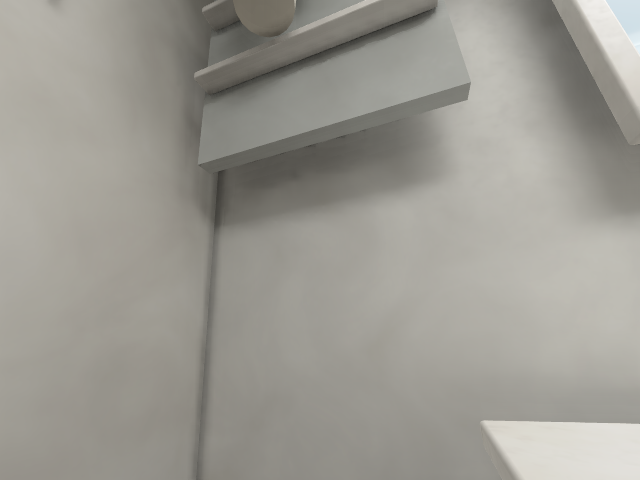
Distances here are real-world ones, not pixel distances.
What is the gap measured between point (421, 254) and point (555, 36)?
0.838m

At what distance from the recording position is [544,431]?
44.7cm

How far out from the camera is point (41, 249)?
0.580 metres

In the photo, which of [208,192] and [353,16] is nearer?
[353,16]

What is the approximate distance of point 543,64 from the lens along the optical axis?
87.2cm

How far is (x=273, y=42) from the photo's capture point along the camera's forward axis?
0.877m

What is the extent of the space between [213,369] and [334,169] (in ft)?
2.685

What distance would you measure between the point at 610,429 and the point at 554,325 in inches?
10.71

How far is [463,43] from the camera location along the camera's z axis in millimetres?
993

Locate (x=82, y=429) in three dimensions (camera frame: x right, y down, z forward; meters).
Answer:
(-0.514, 0.410, 0.595)

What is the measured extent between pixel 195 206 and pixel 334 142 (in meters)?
0.582

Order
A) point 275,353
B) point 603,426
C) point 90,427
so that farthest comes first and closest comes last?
point 275,353, point 90,427, point 603,426

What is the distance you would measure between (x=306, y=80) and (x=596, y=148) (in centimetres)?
85.5

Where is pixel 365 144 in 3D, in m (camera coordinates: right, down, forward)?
(0.166, -0.348, 1.003)

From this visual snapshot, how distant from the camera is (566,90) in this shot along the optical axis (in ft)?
2.707

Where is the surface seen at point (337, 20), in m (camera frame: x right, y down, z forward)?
(0.052, -0.652, 0.817)

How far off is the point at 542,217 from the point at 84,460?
124.1 cm

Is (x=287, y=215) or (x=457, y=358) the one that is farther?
(x=287, y=215)

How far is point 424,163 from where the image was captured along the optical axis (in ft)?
2.970

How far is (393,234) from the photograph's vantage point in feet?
2.849

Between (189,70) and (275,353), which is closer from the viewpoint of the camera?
(275,353)

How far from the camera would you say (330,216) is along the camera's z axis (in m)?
0.962

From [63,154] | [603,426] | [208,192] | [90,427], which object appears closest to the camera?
[603,426]
